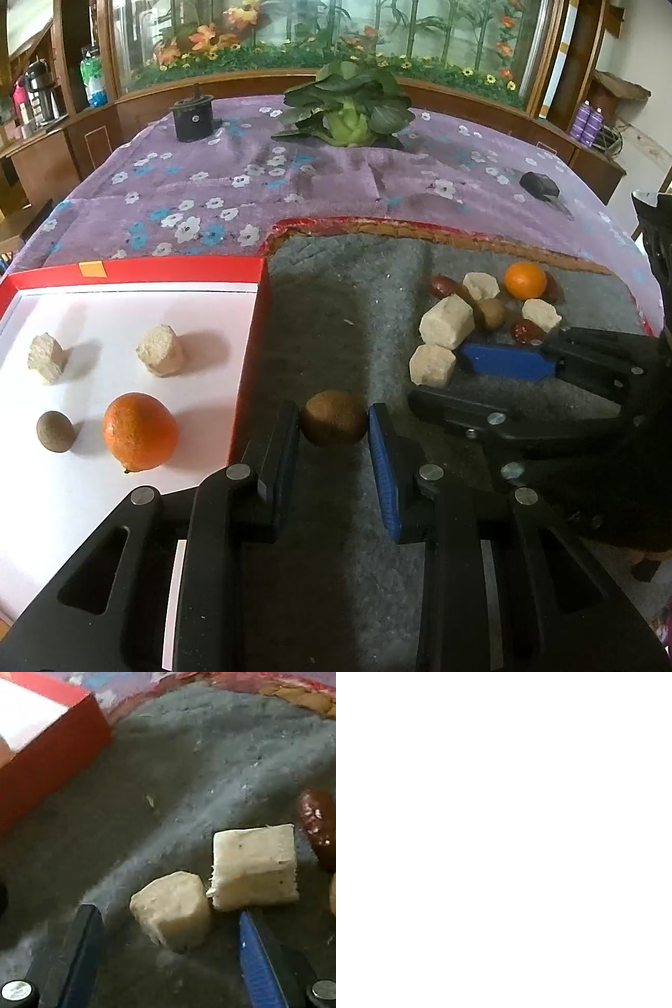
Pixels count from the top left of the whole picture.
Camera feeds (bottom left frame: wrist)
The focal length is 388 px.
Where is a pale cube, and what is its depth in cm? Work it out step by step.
Location: (171, 910)
Edges: (158, 879), (191, 949)
Size in the image = √((191 - 158)² + (949 - 879)²) = 77 px
Real size ≈ 2.6 cm
Distance from the camera = focal length · real size / size in the image = 388 · 2.6 / 77 = 13.1 cm
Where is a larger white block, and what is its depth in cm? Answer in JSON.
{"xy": [254, 869], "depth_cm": 11.4}
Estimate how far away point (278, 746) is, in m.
0.17
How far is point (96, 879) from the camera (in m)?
0.15
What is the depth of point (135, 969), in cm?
12.7
